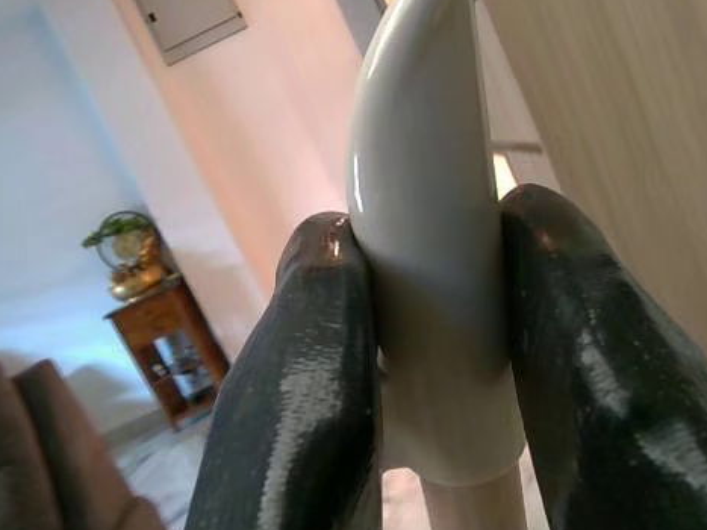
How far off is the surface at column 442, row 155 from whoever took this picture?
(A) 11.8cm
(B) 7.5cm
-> B
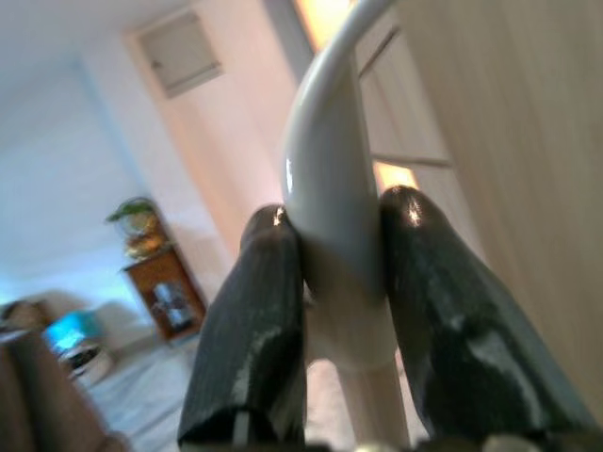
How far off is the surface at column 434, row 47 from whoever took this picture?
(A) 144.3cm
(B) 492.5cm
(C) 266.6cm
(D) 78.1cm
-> D
